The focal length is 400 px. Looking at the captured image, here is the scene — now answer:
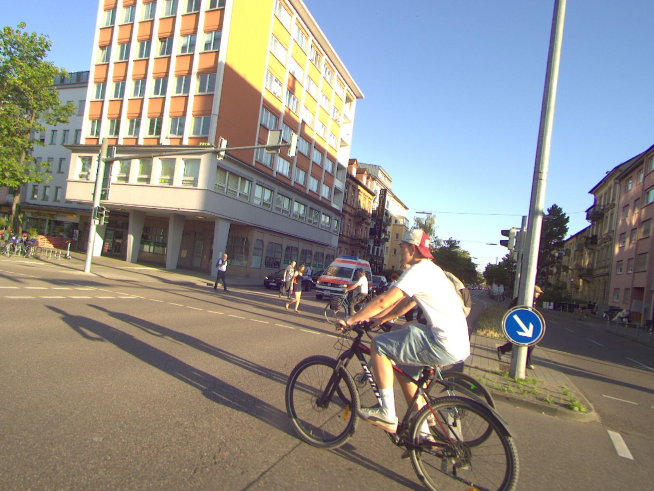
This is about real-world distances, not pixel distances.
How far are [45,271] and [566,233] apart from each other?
222ft

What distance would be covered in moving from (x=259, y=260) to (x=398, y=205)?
5040cm

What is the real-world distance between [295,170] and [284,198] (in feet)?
10.8

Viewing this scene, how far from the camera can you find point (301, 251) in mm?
40343

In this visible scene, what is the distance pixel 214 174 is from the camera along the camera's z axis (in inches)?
1034

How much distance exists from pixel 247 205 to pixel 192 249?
7.41m

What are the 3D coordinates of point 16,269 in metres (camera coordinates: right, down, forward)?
(-12.73, 0.93, 15.86)

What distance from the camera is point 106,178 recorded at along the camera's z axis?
19.2 metres

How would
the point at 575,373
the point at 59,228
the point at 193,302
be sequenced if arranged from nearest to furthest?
the point at 575,373, the point at 193,302, the point at 59,228

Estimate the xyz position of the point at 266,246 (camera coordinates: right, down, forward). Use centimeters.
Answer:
(-522, 5, 3386)

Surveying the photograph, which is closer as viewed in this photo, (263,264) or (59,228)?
(263,264)

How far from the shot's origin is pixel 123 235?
37.3 meters

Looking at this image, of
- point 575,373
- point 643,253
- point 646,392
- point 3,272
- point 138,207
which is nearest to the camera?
point 646,392

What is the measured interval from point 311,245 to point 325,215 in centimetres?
398

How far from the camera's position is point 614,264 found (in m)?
46.6

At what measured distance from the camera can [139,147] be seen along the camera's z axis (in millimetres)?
27625

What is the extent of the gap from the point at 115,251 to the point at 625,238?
172 feet

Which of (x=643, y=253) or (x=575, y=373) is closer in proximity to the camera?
(x=575, y=373)

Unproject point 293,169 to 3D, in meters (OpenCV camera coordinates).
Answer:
(-3.19, -6.70, 37.25)

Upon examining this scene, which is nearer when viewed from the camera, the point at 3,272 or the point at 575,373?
the point at 575,373

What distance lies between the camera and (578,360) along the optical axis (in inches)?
461

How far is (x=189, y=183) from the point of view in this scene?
2650 cm

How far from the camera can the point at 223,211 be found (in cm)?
2748
